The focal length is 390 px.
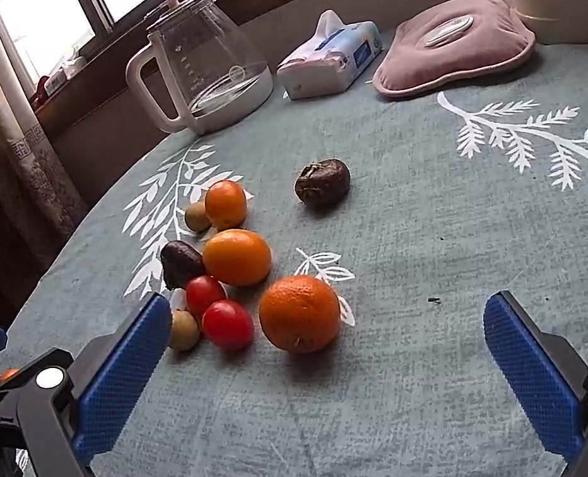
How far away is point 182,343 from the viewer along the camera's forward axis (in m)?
0.225

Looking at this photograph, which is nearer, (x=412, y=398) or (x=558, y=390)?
(x=558, y=390)

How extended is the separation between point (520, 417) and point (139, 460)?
18.6 centimetres

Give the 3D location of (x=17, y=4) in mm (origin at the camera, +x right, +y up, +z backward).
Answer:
(-1027, 784, -934)

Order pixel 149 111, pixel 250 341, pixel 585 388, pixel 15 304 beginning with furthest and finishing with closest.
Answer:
1. pixel 15 304
2. pixel 149 111
3. pixel 250 341
4. pixel 585 388

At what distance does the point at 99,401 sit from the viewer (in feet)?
0.239

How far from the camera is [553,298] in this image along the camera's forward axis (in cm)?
14.0

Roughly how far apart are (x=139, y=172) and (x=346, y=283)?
428 mm

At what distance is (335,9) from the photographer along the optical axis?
0.570 metres

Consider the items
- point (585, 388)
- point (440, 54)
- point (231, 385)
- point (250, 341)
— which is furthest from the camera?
point (440, 54)

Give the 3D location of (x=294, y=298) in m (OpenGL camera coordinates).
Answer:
(0.000, -0.028, -0.177)

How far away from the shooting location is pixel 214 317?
208 mm

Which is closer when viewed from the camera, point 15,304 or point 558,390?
point 558,390

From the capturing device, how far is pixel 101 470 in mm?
181

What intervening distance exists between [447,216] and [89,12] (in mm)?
1049

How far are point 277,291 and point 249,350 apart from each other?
0.168 feet

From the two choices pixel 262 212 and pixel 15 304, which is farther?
pixel 15 304

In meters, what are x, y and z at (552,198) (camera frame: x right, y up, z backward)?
(0.140, 0.018, -0.176)

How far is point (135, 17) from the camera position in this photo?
0.803m

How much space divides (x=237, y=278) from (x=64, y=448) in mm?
188

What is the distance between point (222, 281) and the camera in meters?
0.245

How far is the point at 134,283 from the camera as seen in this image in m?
0.322

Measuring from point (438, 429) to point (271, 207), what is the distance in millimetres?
221
